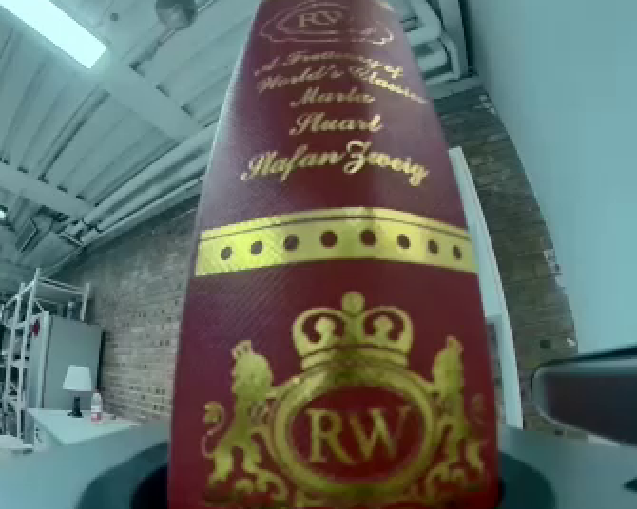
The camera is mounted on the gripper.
The z-distance from the camera to point (56, 206) is 2.5 m.
Point (115, 380) sits 2.1 m from the camera.
From the look of it, point (94, 149) is 2.1 m from the camera.
In this photo, of point (175, 56) and point (48, 196), the one closer to the camera is point (175, 56).
From the lens, point (558, 306) is about 0.9 m away.
